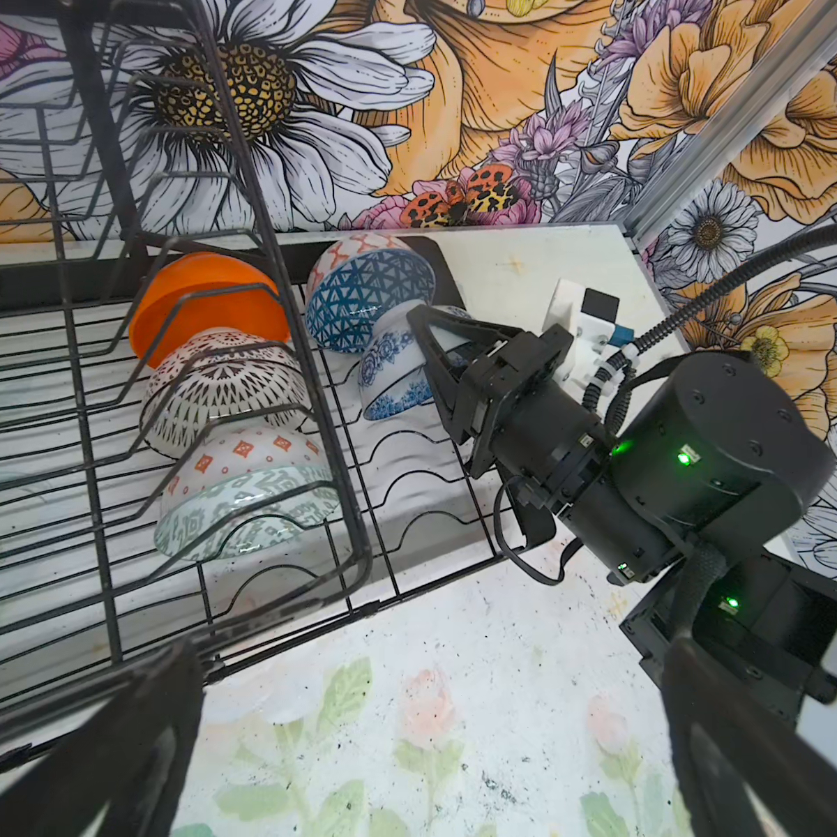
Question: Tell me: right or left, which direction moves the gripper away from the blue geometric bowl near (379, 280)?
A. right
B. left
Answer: A

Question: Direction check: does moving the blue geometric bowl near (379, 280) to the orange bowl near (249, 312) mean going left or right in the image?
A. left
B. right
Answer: A

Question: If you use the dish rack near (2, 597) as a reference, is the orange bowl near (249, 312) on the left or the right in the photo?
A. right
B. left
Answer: A

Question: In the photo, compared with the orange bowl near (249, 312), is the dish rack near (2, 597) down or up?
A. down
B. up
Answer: A

